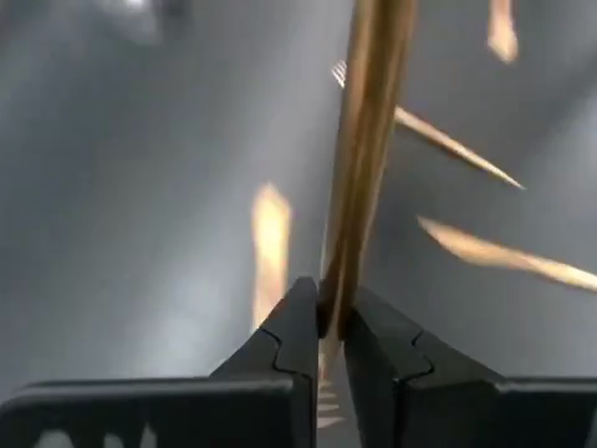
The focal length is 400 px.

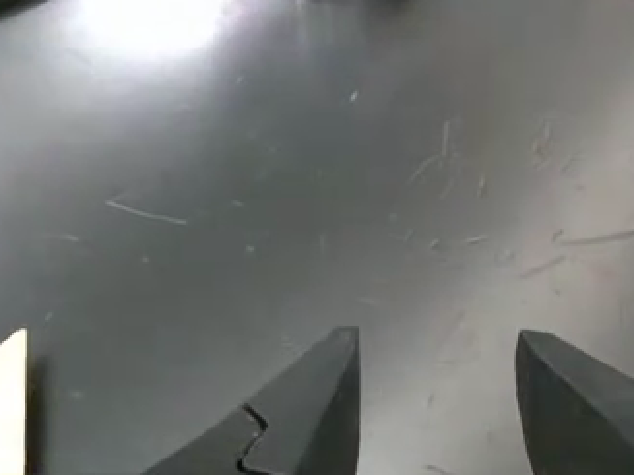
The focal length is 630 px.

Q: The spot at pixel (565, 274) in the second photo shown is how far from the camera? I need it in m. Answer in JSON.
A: {"answer_m": 0.233}
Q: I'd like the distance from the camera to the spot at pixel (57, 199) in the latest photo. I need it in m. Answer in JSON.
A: {"answer_m": 0.280}
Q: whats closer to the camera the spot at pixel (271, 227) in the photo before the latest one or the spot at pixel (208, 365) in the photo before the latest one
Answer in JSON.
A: {"answer": "spot at pixel (208, 365) in the photo before the latest one"}
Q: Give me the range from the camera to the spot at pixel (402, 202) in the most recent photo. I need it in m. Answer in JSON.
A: {"answer_m": 0.262}
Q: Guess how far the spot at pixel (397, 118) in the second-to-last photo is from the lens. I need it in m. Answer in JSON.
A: {"answer_m": 0.399}
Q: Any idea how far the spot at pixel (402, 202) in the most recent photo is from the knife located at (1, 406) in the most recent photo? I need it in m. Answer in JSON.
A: {"answer_m": 0.162}
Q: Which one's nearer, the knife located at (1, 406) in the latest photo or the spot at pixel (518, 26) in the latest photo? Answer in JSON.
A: {"answer": "knife located at (1, 406) in the latest photo"}
